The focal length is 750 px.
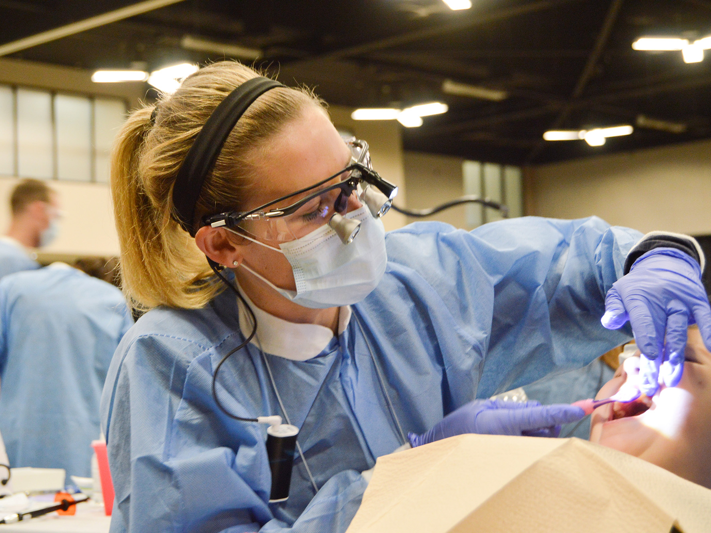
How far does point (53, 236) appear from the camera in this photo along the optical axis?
12.7 ft

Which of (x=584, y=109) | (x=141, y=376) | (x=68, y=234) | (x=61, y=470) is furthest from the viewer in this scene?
(x=584, y=109)

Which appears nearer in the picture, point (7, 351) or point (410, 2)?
point (7, 351)

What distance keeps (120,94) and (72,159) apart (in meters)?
1.03

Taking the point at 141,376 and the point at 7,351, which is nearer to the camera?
the point at 141,376

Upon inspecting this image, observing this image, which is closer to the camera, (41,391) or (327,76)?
(41,391)

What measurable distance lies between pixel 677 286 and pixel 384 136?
10938mm

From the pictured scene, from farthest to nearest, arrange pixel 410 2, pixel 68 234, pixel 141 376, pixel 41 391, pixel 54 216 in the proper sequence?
pixel 68 234 > pixel 410 2 > pixel 54 216 > pixel 41 391 > pixel 141 376

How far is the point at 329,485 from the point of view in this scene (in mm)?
1103

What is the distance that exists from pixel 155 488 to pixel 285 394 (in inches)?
10.1

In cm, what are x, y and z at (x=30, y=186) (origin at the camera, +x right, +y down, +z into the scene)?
(-163, -40, 373)

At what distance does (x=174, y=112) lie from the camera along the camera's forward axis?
1.18 meters

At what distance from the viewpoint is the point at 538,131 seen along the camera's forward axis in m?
13.1

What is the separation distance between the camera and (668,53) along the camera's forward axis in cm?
910

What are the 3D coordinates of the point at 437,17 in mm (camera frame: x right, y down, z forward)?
(811, -2466, 7400)

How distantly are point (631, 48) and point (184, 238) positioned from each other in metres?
8.58

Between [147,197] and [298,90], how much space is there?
0.32m

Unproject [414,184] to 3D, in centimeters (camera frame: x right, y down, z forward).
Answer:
(102, -142, 1299)

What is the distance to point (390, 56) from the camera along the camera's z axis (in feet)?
30.0

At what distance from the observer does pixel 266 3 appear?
7.43m

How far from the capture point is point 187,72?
5988mm

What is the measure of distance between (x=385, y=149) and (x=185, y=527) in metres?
11.1

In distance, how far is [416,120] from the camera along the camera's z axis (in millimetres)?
9442
